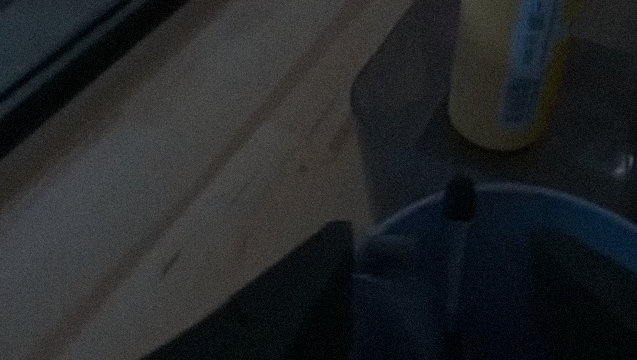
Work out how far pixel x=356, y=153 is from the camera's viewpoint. roughly 0.313 m
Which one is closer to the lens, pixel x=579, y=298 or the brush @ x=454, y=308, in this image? pixel x=579, y=298
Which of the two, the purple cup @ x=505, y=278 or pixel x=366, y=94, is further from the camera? pixel x=366, y=94
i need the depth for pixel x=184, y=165 roughly 0.314 m
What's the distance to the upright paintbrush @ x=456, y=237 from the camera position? roughly 0.135 m
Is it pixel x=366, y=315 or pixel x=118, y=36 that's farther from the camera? pixel x=118, y=36
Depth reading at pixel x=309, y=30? roughly 0.372 m
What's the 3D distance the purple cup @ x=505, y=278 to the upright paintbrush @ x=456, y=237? roughly 0.020 m
